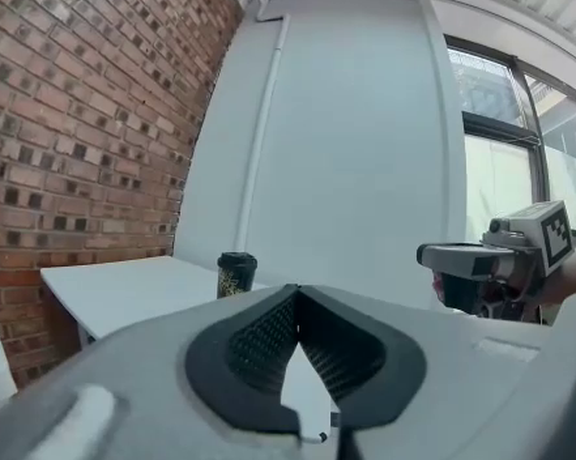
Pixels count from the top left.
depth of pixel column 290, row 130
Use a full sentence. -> The photo places pixel column 290, row 130 at a depth of 85.0 cm.
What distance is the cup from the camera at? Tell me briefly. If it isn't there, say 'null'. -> The cup is at a depth of 40.2 cm.
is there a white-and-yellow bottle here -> no
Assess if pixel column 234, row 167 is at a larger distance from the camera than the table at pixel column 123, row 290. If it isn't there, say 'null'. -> yes
